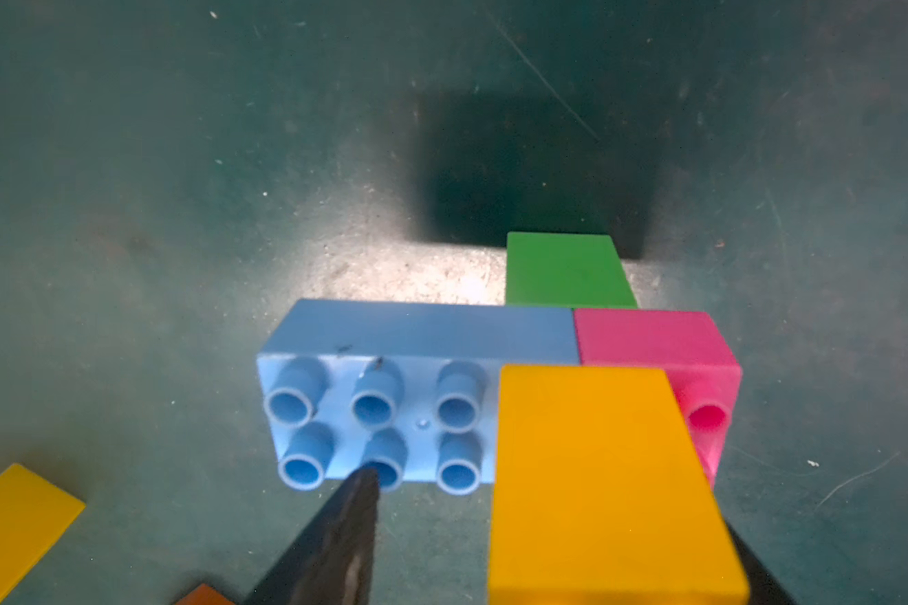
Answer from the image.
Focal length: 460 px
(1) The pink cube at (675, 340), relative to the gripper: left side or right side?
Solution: right
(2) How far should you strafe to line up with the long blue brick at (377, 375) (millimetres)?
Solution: 24mm to the left
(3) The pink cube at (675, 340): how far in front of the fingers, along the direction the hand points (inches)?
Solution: around 0.4in
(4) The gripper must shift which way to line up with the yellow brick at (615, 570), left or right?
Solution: right
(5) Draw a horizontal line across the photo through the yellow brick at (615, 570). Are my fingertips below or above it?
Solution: above
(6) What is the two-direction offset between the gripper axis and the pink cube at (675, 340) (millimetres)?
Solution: 33mm to the right / 30mm up
